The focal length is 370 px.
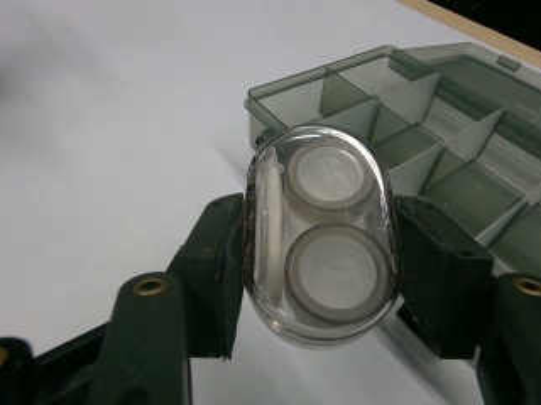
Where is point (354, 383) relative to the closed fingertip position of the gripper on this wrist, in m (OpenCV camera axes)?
(0.021, 0.070, 0.040)

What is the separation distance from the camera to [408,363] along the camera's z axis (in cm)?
15.8

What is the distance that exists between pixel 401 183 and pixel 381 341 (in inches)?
3.19

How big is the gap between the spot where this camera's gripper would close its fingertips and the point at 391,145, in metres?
0.135

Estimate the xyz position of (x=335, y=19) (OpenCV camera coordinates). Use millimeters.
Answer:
(71, -200, 396)

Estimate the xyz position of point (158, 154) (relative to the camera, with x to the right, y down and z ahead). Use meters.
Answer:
(-0.072, -0.031, 0.241)

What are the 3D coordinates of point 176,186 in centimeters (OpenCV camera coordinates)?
(-5.6, -1.0, 22.3)

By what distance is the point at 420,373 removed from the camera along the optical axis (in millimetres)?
155

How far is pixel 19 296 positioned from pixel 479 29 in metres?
0.521

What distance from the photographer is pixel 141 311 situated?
6.2 centimetres

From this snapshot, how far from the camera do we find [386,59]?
0.894 ft

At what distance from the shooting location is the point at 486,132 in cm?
22.4

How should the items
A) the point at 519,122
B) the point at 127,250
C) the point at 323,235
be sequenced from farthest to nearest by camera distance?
the point at 519,122 → the point at 127,250 → the point at 323,235

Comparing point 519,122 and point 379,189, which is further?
point 519,122

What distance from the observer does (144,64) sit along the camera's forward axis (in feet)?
1.032

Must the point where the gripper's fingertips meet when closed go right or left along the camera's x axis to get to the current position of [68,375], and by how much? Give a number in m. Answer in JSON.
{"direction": "left", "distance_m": 0.049}

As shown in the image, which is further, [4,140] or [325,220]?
[4,140]

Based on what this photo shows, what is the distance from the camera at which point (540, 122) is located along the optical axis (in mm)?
280

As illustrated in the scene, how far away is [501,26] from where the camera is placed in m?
1.407

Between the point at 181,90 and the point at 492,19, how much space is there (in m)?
1.624

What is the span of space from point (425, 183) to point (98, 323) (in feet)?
0.607

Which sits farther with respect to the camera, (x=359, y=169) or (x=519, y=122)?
(x=519, y=122)

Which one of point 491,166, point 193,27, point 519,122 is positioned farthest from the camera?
point 193,27

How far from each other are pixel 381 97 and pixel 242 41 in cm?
18.4

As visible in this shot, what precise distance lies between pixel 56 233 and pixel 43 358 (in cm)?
15.3

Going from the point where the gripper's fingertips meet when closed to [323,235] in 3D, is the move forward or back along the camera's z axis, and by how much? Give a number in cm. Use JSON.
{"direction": "back", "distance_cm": 3.5}

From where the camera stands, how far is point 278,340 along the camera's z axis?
163mm
